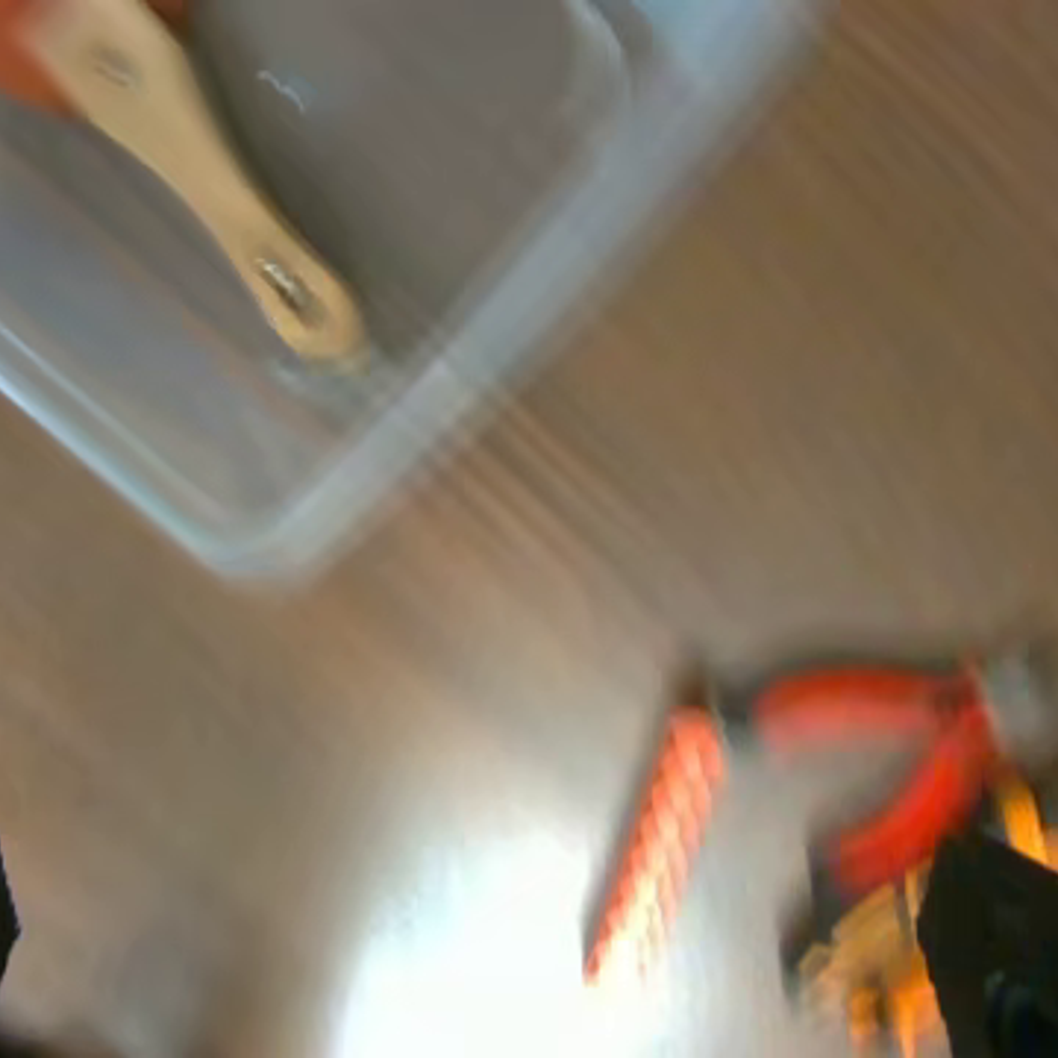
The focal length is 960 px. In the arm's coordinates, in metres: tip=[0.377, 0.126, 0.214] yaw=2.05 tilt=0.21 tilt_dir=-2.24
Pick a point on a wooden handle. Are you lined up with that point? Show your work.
Wooden handle: at (107, 54)
Where the gripper would land: (519, 470)
Offset right in the image ≈ -0.124 m
Offset up in the image ≈ 0.124 m
Image right, in the arm's axes = (cos(yaw), sin(yaw)) = (cos(2.05), sin(2.05)) = (-0.461, 0.887)
Image up, in the arm's axes = (-sin(yaw), cos(yaw)) = (-0.887, -0.461)
Move = offset right × image right + offset up × image up = -0.124 × (-0.461, 0.887) + 0.124 × (-0.887, -0.461) = (-0.053, -0.167) m
Goal = tip + move = (0.377, 0.126) + (-0.053, -0.167) = (0.324, -0.041) m
Length of the move = √((-0.053)² + (-0.167)²) = 0.175 m
Lined up (within 0.02 m)? 0.175 ≥ 0.02, so no
